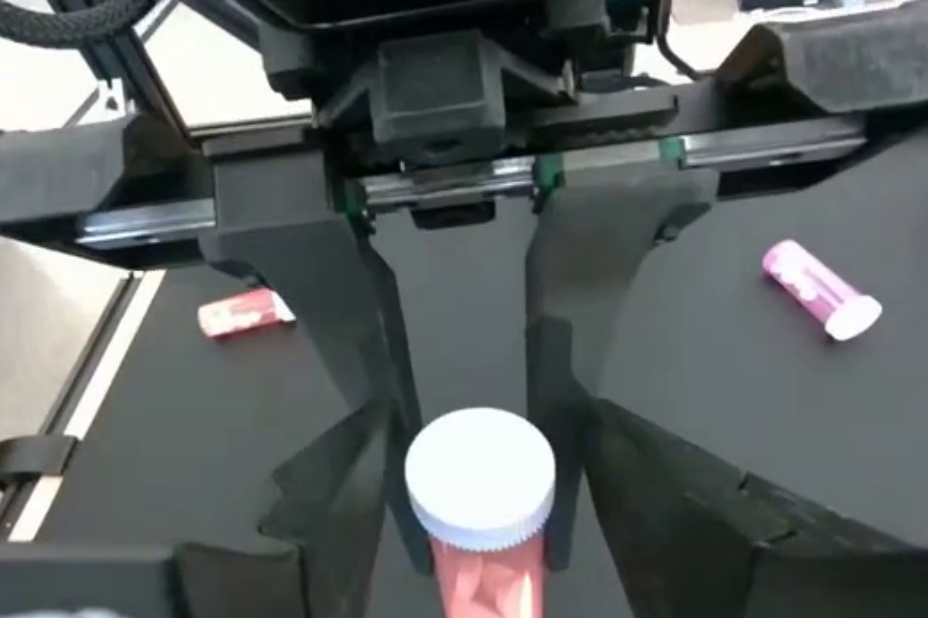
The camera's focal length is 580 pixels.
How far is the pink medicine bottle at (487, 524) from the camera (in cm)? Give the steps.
Physical span ≈ 2.1 cm
Edge pixels: (423, 524), (544, 524)
Span in the image = 544 - 423 = 121 px
Distance from the camera = focal length × physical span / span in the image = 580 × 2.1 / 121 = 10.1 cm
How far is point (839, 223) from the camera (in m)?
0.371
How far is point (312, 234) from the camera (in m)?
0.108
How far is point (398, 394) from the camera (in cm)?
11.9
